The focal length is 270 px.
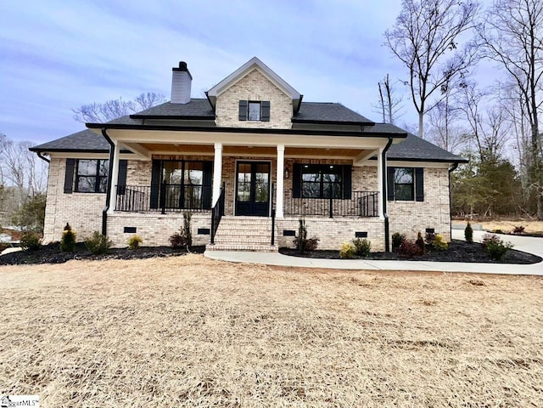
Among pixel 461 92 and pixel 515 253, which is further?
pixel 461 92

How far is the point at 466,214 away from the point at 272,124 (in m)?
25.4

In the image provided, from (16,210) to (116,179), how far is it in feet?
33.0

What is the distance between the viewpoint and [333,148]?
897cm

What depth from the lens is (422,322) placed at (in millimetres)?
2943

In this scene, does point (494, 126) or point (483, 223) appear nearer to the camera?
point (483, 223)

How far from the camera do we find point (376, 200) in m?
10.2

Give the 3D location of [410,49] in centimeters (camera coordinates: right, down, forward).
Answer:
(993, -1103, 1931)

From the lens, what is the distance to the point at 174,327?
2.71 metres

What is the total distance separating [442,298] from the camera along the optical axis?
3.81 meters

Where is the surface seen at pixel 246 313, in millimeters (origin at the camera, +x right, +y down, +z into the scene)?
(-287, 1251, 3096)

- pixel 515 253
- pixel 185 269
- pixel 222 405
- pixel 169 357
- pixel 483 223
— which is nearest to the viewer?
pixel 222 405

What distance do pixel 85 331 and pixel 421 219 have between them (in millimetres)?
11101

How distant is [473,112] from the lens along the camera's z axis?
26.2 m

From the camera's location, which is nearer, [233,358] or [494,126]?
[233,358]

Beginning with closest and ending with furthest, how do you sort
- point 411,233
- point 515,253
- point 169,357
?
1. point 169,357
2. point 515,253
3. point 411,233

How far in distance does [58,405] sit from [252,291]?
248cm

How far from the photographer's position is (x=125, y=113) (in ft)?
82.0

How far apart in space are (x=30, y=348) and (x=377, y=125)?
13.7 metres

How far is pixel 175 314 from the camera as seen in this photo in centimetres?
304

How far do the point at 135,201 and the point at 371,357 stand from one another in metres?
10.2

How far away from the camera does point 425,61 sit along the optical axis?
19.0 m

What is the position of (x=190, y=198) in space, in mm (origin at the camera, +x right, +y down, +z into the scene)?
(-3194, -217, 10633)
